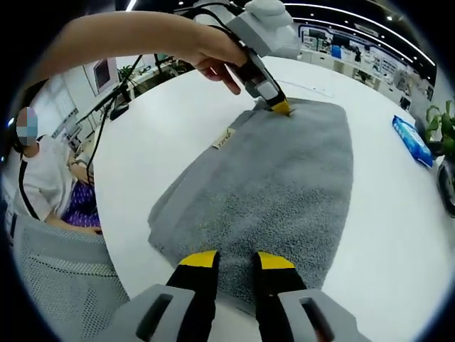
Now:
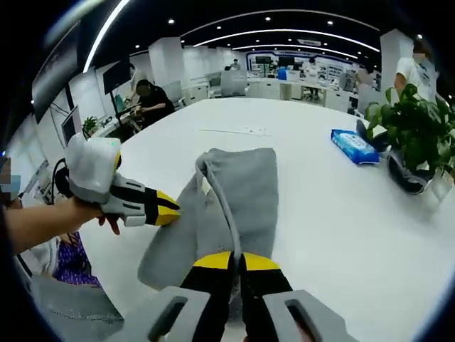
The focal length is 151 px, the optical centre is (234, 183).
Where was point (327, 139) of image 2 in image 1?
[388, 123]
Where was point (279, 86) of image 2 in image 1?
[333, 62]
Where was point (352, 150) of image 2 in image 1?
[413, 143]
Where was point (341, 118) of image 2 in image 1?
[399, 111]
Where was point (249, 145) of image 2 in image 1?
[315, 100]
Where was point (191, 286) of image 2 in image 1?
on the gripper
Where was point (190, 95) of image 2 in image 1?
hidden
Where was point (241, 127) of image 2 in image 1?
[302, 83]
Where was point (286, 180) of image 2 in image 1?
[358, 145]
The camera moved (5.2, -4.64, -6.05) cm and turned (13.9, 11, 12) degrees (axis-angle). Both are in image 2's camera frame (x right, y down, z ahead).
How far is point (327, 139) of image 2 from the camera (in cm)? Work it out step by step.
Match in image 1: (388, 123)
Lens distortion: too large to triangulate
Estimated depth ~ 42.7 cm
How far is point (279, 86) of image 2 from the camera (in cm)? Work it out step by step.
Match in image 1: (333, 62)
Lens distortion: too large to triangulate
Estimated depth ~ 207.1 cm
